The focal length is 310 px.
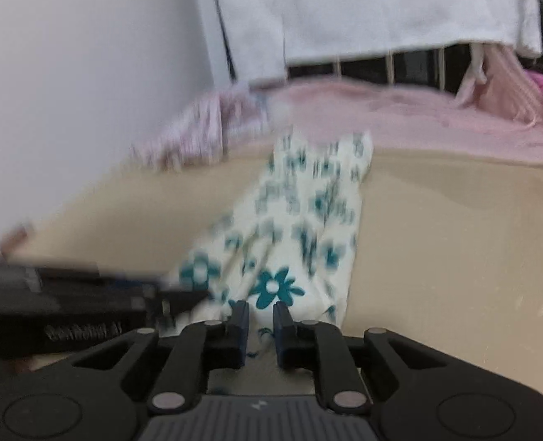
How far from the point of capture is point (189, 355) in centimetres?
7.5

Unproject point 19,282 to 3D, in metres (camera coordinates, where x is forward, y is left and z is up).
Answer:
(0.131, 0.142, -0.033)

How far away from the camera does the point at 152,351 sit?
0.08m

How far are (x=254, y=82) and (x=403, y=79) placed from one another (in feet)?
1.23

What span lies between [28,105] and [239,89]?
39.5cm

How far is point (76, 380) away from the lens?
53 mm

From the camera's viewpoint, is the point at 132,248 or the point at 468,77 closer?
the point at 132,248

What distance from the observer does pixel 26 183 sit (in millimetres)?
401

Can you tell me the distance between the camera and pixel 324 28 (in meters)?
0.61

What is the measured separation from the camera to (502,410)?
43 millimetres

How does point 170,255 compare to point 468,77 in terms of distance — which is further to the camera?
point 468,77

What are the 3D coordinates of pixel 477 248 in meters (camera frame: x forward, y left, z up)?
(0.234, -0.185, -0.022)

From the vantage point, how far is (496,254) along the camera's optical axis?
22.1 centimetres

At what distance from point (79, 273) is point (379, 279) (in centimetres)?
21.2

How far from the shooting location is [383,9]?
21.43 inches

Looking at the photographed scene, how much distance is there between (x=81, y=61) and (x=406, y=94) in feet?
2.30

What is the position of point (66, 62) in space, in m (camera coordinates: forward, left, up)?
(0.438, 0.381, 0.307)

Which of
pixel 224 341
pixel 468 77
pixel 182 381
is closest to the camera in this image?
pixel 182 381

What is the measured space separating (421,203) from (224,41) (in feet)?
2.71

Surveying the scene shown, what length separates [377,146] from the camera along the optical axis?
0.45 meters

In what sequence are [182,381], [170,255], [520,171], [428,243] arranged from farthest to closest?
[520,171] → [170,255] → [428,243] → [182,381]

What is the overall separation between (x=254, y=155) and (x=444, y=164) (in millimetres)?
297

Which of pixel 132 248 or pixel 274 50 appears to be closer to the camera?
pixel 132 248
